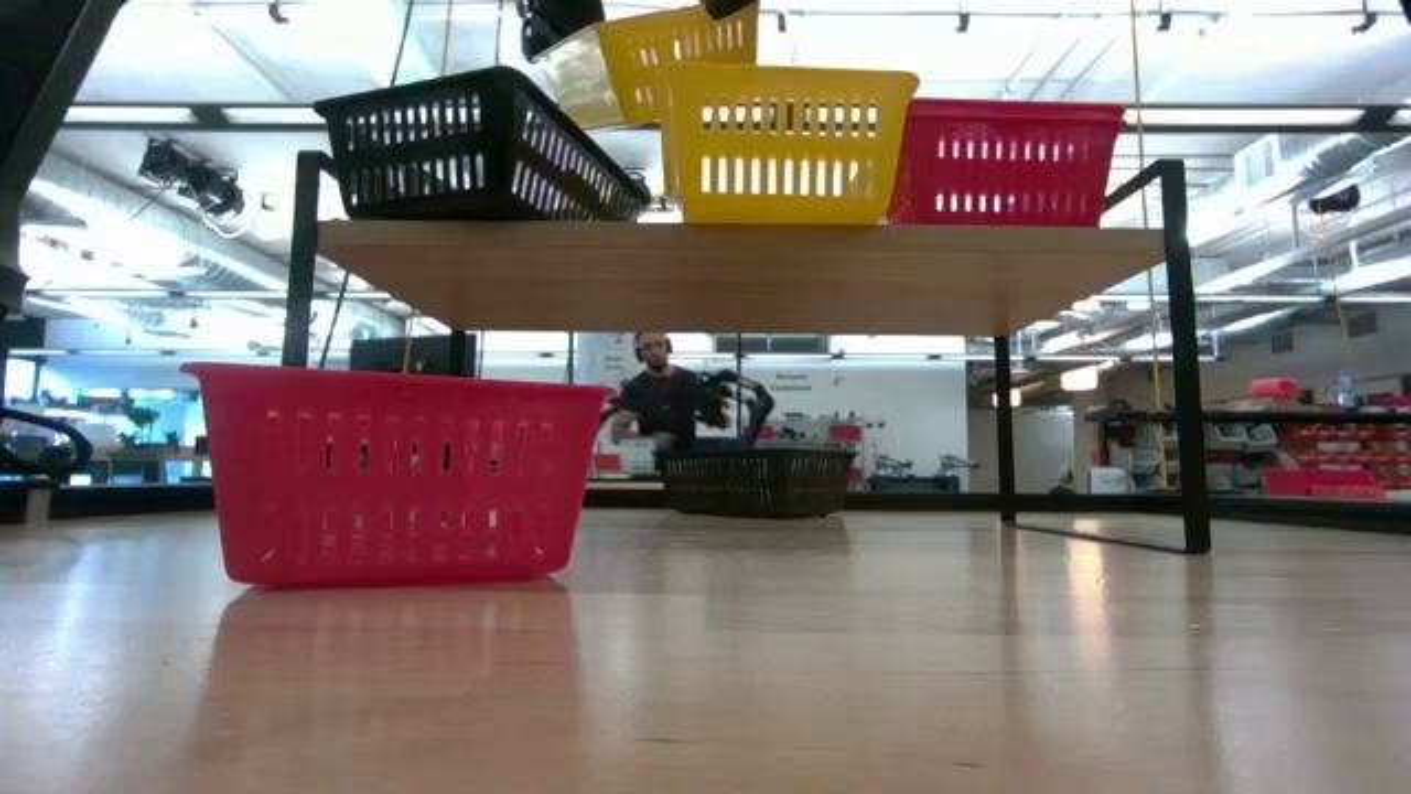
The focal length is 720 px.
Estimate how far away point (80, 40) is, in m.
0.42
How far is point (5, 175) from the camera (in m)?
0.40
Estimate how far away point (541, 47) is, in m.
0.61
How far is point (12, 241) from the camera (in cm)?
40.0
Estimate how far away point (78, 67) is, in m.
0.43
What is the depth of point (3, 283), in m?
0.41
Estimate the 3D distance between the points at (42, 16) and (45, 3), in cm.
0.8
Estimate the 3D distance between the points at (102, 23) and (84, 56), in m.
0.02
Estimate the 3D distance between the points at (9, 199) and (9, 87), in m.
0.06
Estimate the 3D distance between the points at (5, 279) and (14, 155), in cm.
7.0
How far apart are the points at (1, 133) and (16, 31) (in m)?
0.06
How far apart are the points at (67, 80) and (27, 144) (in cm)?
4.6
